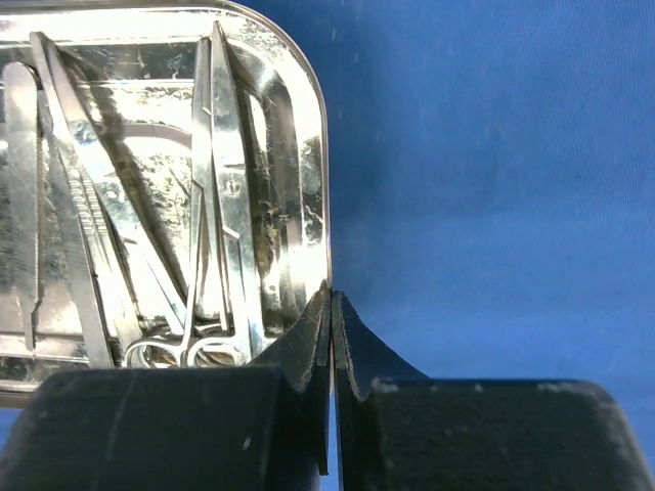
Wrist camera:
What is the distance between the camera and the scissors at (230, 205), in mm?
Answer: 140
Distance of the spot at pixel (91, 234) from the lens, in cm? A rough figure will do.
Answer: 15
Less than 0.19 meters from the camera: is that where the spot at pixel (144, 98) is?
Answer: yes
